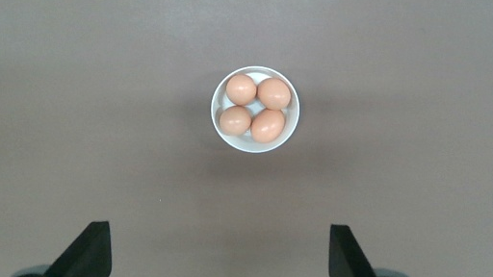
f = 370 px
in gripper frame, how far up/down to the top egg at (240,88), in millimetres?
Up: 33 millimetres

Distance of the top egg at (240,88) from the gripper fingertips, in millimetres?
Roughly 338 millimetres

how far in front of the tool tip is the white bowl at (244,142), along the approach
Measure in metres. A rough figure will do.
Roughly 0.36 metres

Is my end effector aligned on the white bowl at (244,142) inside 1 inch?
No

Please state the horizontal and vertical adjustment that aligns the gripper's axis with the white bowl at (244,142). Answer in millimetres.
Right: 9 millimetres / down: 46 millimetres

